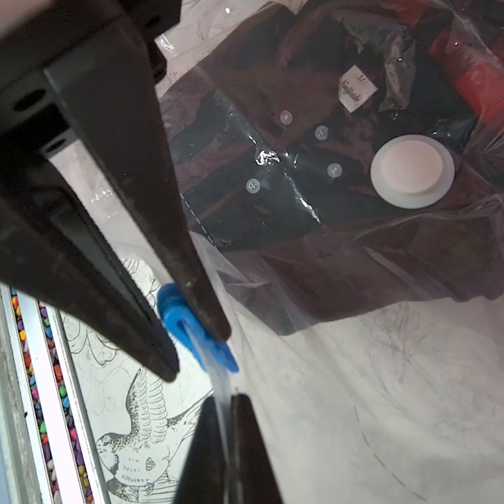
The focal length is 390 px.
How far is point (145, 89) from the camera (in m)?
0.087
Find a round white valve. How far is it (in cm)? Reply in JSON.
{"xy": [412, 163], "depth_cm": 31.9}
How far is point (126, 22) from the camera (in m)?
0.082
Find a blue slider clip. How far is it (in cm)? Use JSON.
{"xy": [179, 318], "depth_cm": 10.9}
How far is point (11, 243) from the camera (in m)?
0.084
